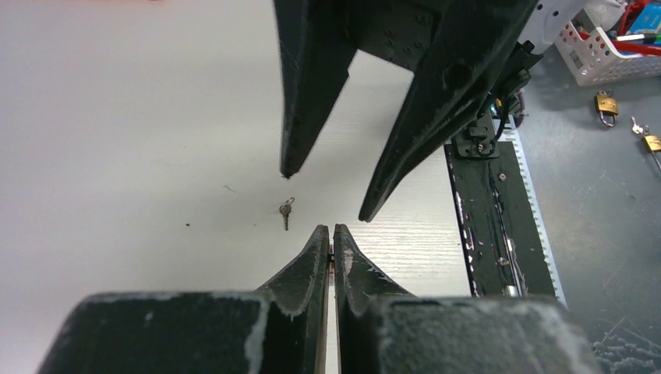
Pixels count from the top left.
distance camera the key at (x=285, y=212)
about 43.2 centimetres
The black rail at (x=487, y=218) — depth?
about 47.1 centimetres
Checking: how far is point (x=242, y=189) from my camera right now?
about 43.6 centimetres
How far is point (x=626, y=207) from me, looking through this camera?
about 51.3 centimetres
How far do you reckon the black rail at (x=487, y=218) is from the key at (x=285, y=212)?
about 28.0 centimetres
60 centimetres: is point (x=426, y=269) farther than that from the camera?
no
